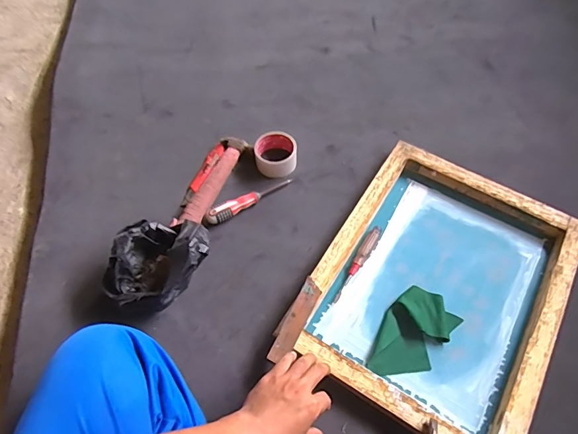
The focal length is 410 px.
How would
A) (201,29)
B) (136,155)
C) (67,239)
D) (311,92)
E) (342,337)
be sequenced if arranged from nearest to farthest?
(342,337) → (67,239) → (136,155) → (311,92) → (201,29)

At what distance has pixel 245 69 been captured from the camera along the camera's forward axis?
3.282ft

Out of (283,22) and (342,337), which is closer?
(342,337)

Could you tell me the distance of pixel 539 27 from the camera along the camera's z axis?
100.9 cm

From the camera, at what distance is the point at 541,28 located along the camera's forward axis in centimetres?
100.6

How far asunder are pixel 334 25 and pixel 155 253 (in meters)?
0.75

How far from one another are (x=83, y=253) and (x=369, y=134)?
61.2 cm

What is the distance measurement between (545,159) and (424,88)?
11.88 inches

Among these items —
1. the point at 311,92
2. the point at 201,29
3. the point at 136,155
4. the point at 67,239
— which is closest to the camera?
the point at 67,239

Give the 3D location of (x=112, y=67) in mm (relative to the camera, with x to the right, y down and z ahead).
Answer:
(-419, -356, 977)

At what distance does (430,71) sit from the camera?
974mm

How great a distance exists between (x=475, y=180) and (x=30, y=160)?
0.93 metres

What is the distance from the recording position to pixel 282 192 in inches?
31.92

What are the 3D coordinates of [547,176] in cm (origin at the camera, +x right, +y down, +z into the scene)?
(55.0, -8.6, 87.1)

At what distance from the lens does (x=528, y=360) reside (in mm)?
618

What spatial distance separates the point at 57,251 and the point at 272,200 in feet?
1.31

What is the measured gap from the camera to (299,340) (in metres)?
0.64

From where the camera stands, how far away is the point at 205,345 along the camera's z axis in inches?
26.59

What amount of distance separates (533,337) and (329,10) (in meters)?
0.92

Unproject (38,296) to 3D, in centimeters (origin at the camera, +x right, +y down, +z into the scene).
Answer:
(-42.4, 13.5, 69.4)

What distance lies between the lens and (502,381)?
63.1 centimetres

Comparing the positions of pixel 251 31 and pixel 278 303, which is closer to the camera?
pixel 278 303

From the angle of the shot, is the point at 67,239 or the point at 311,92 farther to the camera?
the point at 311,92
